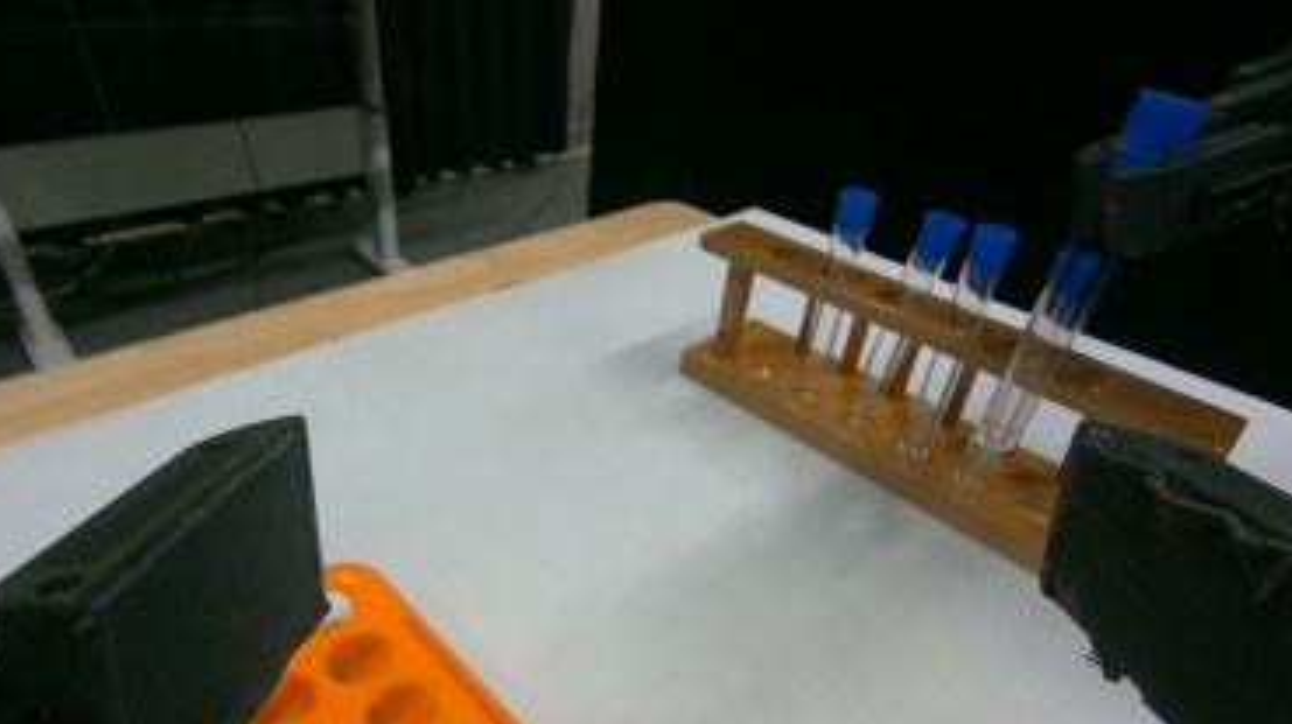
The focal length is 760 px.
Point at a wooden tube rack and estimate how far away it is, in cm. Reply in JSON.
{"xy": [747, 362], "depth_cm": 42.9}
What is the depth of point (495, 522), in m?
0.329
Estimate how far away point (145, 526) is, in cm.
6.4
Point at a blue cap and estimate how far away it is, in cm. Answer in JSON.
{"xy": [1164, 120], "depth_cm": 20.4}
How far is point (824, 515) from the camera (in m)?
0.349
